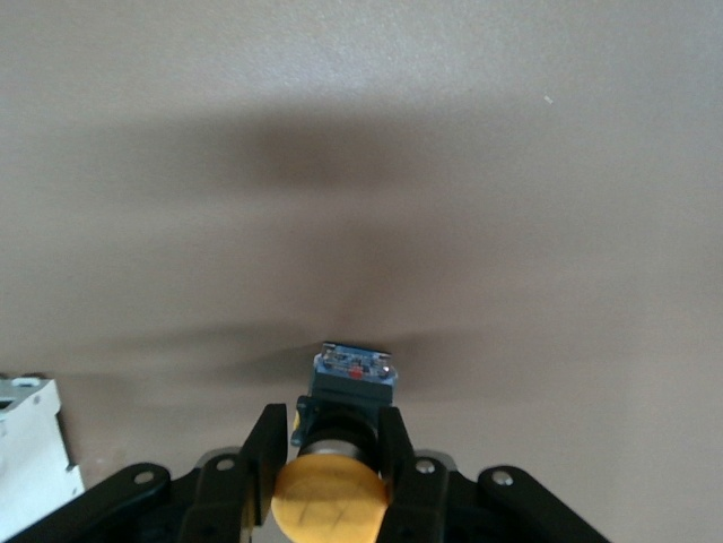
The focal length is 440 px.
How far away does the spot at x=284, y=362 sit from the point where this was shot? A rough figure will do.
about 0.20 metres

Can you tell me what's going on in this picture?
A black gripper holds a yellow, round-faced part with a dark body and a clear end over a plain greyish surface, with part of a white object at the left edge.

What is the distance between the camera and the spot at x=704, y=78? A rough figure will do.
about 0.17 metres

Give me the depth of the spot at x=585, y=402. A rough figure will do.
about 0.22 metres

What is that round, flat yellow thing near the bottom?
A yellow push button

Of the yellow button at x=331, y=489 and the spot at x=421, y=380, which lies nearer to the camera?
the yellow button at x=331, y=489

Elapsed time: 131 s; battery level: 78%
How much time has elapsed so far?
The elapsed time is 131 seconds.

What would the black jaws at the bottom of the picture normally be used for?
Gripping and holding objects

